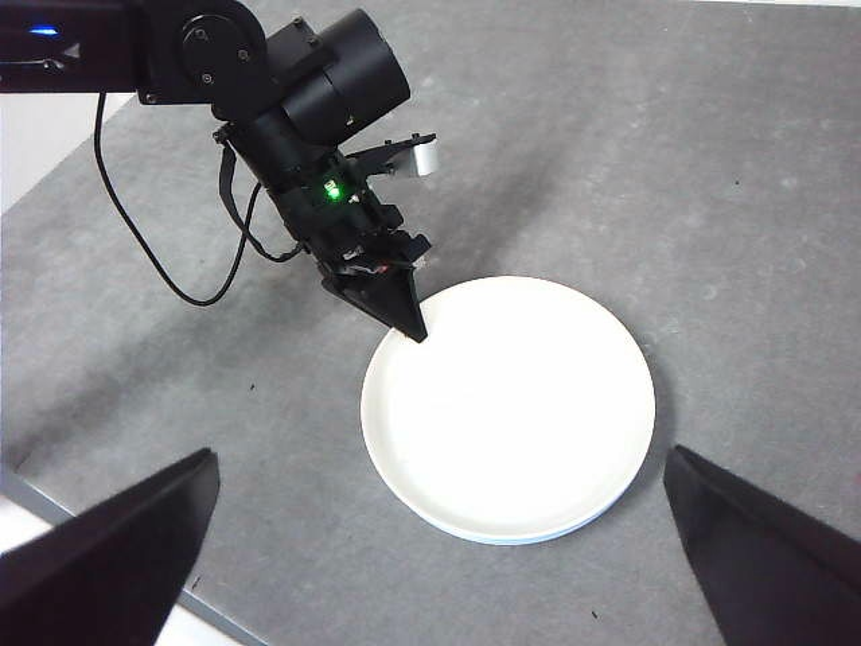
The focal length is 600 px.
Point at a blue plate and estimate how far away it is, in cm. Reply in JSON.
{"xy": [540, 534], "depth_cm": 38.4}
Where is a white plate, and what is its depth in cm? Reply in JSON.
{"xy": [511, 404], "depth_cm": 45.6}
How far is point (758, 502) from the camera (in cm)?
9.6
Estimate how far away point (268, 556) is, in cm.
43.4
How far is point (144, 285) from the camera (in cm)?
61.9
